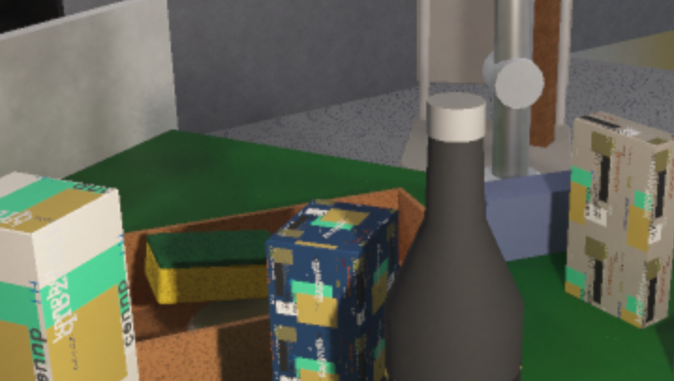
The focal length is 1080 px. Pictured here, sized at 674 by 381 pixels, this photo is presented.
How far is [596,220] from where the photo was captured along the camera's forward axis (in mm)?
937

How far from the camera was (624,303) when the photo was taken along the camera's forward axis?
931 millimetres

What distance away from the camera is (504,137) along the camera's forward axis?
1.156m

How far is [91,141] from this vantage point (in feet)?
4.409

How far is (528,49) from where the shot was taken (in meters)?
1.123

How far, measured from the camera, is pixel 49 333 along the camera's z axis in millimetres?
642

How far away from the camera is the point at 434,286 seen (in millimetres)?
556

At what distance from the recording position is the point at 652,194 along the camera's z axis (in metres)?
0.874
